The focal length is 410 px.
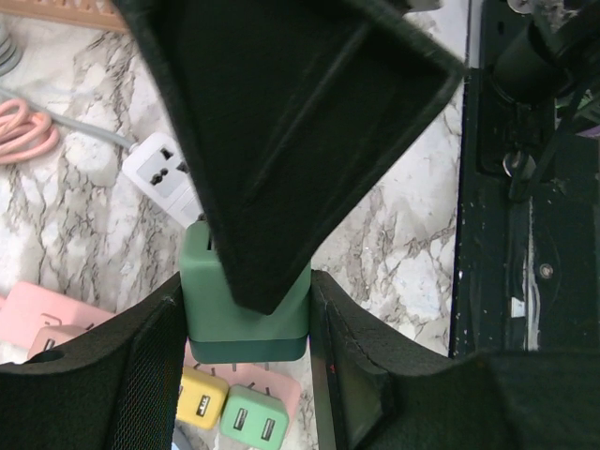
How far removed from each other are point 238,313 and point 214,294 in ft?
0.033

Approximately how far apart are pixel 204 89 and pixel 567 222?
394 mm

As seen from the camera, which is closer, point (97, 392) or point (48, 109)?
point (97, 392)

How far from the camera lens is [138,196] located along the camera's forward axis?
34.2cm

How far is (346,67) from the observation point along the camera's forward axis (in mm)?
88

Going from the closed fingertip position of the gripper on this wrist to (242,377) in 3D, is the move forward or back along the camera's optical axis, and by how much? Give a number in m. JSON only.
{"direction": "forward", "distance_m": 0.144}

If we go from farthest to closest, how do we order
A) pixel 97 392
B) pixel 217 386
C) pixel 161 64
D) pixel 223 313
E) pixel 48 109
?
pixel 48 109, pixel 217 386, pixel 223 313, pixel 161 64, pixel 97 392

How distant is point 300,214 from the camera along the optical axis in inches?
4.10

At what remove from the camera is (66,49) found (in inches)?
14.47

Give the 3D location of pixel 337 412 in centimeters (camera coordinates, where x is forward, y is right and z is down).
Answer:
(8.6, 0.8, 4.0)

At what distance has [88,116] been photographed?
0.354m

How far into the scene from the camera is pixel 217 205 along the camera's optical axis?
0.101 metres

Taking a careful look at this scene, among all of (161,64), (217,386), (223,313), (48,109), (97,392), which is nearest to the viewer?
(97,392)

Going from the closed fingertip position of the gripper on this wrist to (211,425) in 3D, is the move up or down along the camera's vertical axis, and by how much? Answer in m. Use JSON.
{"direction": "down", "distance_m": 0.102}

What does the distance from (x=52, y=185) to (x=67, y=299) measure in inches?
4.30

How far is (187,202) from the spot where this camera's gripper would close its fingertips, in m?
0.185

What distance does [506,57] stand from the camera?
14.94 inches

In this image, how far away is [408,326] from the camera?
0.345 meters

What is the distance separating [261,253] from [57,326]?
21.2cm

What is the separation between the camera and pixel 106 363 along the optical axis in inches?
2.66

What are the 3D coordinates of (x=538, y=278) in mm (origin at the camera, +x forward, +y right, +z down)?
(365, 206, 47)

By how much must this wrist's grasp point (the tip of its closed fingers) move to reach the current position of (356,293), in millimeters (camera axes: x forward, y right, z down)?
(198, 65, 38)

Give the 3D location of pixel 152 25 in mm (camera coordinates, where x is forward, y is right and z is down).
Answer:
(78, -29, -39)

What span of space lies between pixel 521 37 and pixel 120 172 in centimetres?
36.4

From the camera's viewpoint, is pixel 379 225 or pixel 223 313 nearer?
pixel 223 313

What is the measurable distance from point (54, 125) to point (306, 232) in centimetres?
33.2

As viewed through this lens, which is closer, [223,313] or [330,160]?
[330,160]
